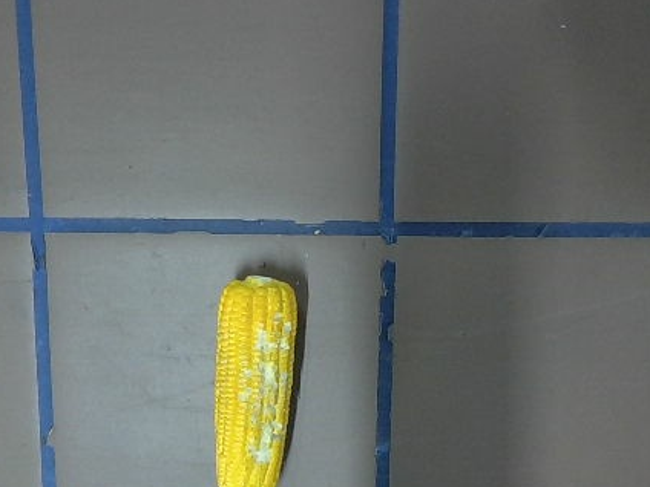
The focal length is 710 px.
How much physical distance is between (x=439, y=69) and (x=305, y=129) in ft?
0.309

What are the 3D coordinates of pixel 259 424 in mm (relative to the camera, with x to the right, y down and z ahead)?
(-42, 117, 451)

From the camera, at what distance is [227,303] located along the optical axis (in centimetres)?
44.8

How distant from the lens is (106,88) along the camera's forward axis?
466 mm

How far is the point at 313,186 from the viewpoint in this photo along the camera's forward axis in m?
0.474

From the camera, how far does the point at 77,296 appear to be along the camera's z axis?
19.11 inches

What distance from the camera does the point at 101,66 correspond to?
464 millimetres

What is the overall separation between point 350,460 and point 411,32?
294 mm

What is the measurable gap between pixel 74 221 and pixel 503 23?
31.1cm

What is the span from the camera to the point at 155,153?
1.547 ft

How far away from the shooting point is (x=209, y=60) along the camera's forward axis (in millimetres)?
463

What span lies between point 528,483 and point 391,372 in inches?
4.98

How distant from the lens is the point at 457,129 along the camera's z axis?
468mm

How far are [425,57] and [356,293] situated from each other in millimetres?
162

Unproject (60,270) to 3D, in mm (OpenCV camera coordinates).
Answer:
(-182, 18, 483)

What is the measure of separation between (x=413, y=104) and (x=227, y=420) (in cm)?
23.8

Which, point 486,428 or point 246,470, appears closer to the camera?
point 246,470

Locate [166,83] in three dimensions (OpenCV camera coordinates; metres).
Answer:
(-0.104, -0.105, 0.465)

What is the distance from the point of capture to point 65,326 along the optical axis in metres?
0.488
